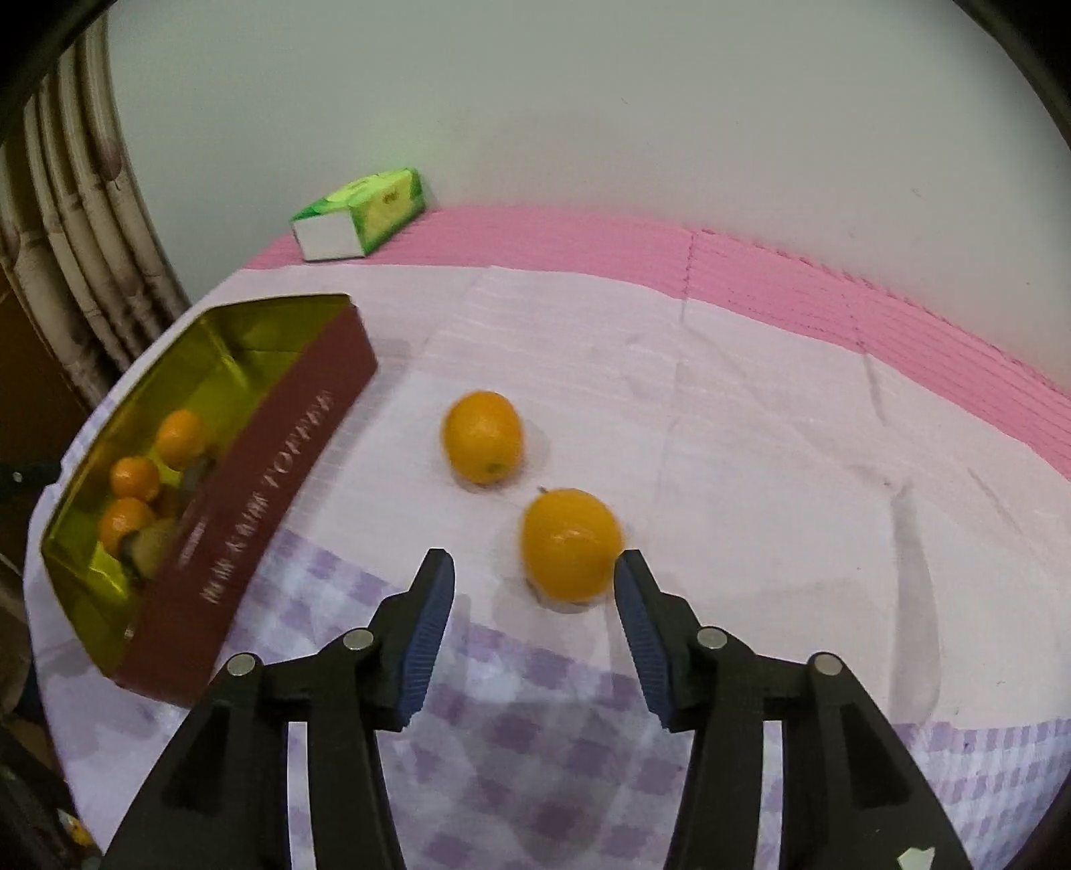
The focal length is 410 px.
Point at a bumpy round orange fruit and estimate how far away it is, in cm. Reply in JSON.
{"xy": [570, 536], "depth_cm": 12.8}
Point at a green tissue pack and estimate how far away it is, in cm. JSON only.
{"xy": [355, 219], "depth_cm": 32.6}
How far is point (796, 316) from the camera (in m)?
0.250
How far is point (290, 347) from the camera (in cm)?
25.4
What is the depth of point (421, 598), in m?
0.092
